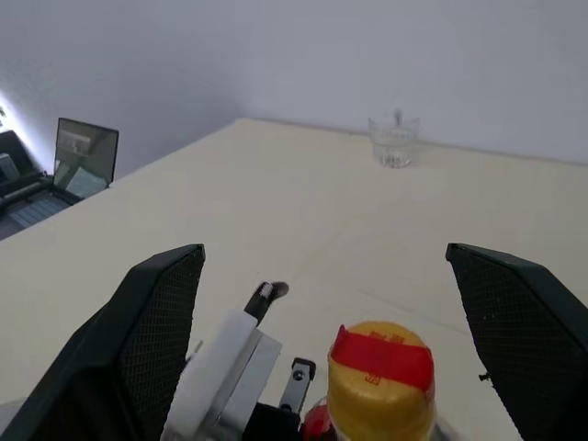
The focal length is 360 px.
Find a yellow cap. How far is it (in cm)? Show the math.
Pixel: (378, 377)
Edge pixels: (328, 380), (435, 380)
Size in pixels = 435 − 328 = 107 px
Physical size ≈ 2.9 cm
Distance = focal length × physical size / size in pixels = 360 × 2.9 / 107 = 9.8 cm
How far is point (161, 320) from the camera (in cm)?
7.2
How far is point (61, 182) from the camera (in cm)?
99.7
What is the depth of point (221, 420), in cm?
11.3
